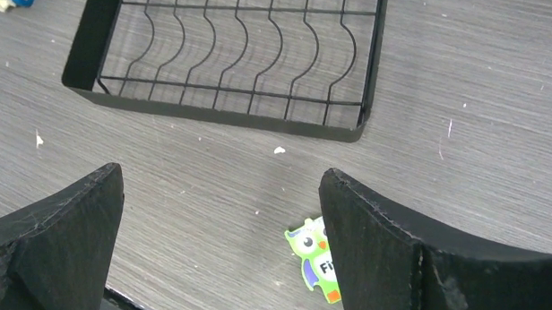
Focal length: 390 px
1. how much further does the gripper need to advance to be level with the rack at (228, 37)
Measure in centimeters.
Around 25.2 centimeters to go.
